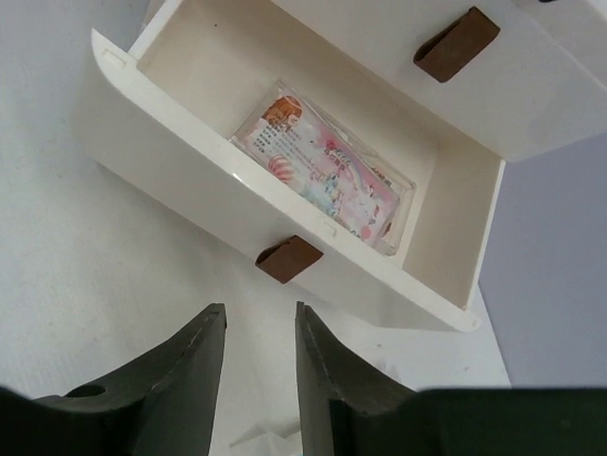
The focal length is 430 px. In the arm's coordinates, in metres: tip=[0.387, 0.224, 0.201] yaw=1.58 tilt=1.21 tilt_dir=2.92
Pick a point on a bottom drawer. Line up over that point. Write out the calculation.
Bottom drawer: pixel (161, 106)
Where the gripper would land: (134, 348)
Offset right in the image ~ -0.032 m (measured in the arm's xy plane; from this camera angle, the point appears right of the landing spot)
Offset up in the image ~ 0.092 m
Image right, in the arm's axes = (cos(yaw), sin(yaw)) = (cos(1.58), sin(1.58)) = (-0.009, 1.000)
Image up, in the arm's axes = (-sin(yaw), cos(yaw)) = (-1.000, -0.009)
Move = offset right * image right + offset up * image up = -0.032 * (-0.009, 1.000) + 0.092 * (-1.000, -0.009) = (-0.092, -0.033) m
Target = tip + move = (0.387, 0.224) + (-0.092, -0.033) = (0.295, 0.191) m
Distance to move = sqrt((-0.092)**2 + (-0.033)**2) = 0.098 m
Already lined up (within 0.02 m)? 0.098 >= 0.02, so no
